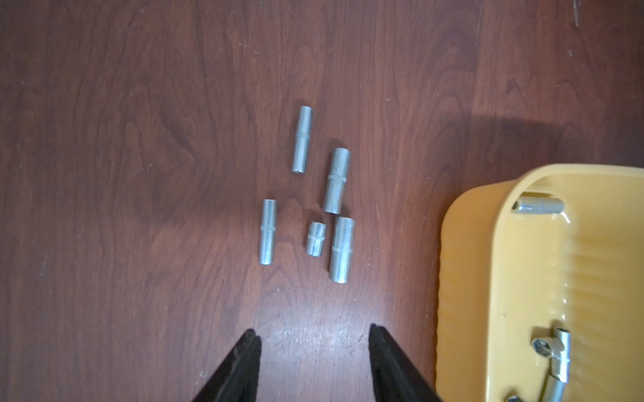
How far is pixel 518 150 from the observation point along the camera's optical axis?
0.217 metres

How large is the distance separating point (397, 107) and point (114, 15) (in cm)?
22.1

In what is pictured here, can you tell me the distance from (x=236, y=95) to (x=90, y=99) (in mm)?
99

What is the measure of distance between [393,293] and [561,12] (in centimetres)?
30.5

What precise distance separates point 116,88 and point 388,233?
0.232 meters

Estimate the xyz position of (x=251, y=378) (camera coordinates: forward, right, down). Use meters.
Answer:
(0.079, -0.024, 0.058)

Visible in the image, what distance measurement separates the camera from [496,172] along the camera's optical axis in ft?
0.700

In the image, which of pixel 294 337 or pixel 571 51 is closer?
pixel 294 337

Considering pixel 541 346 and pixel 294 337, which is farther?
pixel 541 346

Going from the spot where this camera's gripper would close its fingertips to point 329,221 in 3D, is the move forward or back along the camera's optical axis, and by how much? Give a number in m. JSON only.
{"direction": "forward", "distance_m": 0.093}

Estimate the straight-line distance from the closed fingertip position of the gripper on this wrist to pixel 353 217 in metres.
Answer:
0.109

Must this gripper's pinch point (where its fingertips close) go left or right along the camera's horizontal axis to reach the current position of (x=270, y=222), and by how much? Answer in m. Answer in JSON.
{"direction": "left", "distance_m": 0.037}

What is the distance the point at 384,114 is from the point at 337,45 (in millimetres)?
66

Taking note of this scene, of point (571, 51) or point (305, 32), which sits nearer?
point (305, 32)

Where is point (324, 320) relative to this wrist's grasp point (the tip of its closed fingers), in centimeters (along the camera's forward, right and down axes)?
(9.5, 0.5, 4.2)

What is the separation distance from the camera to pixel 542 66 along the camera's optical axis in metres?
0.219

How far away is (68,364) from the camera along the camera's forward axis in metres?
0.161

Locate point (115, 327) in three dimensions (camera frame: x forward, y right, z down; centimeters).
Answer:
(16.5, -14.9, 8.5)

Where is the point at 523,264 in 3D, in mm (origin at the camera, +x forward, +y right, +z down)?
(217, 197, 55)

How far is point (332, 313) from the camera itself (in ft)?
0.626

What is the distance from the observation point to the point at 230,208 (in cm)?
17.5

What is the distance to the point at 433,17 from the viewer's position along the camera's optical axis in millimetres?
199

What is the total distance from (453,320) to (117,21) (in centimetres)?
32.2

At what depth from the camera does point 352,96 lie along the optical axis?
0.189 meters

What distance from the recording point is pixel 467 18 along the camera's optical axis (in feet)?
0.673
